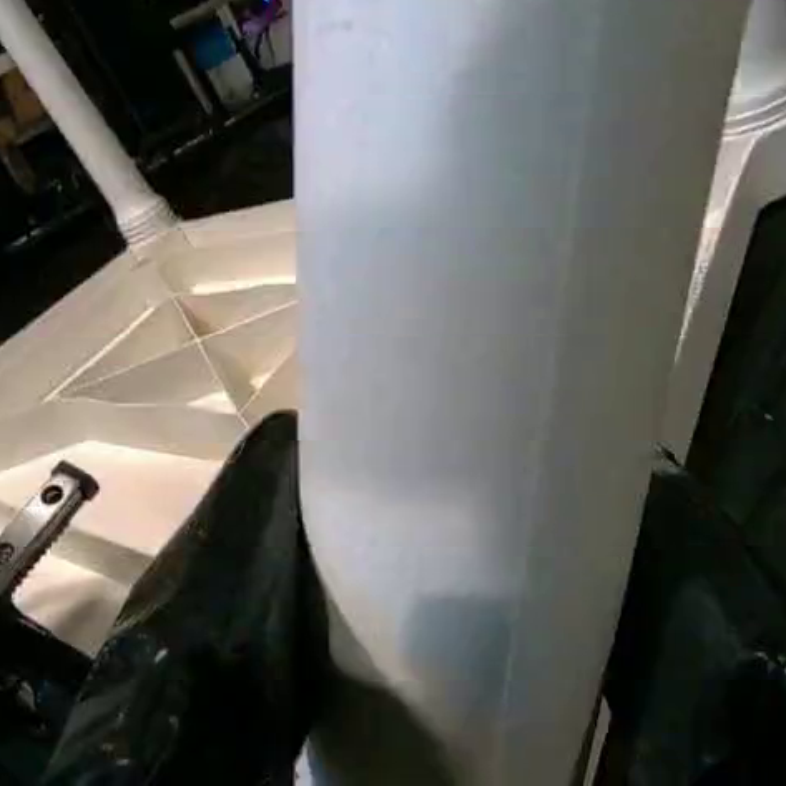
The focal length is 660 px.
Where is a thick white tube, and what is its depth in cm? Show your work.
Position in the image: (65, 112)
Opposite edges: (52, 119), (87, 96)
Size in pixels = sqrt((87 - 52)^2 + (119 - 96)^2) = 42 px
True size ≈ 3.7 cm
Depth = focal length * true size / size in pixels = 660 * 3.7 / 42 = 58.1 cm
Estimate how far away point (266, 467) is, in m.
0.074
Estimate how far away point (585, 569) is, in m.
0.062
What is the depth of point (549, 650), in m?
0.065
